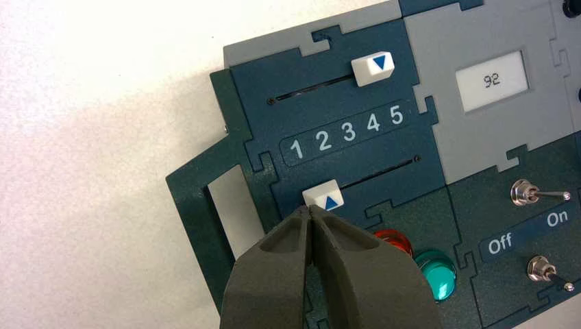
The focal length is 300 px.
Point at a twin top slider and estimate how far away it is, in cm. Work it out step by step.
Location: (372, 68)
Opposite edges: (354, 74), (393, 62)
Apparent size = √((393 − 354)² + (74 − 62)²) = 41 px
Physical size ≈ 2.0 cm
Depth = focal length × physical size ÷ apparent size = 300 × 2.0 ÷ 41 = 14.6 cm
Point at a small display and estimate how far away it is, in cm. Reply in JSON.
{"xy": [492, 81], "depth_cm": 18.1}
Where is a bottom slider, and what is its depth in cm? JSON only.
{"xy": [323, 197], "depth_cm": 15.5}
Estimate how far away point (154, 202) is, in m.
0.23
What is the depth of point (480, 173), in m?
0.18
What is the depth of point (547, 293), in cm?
20.0
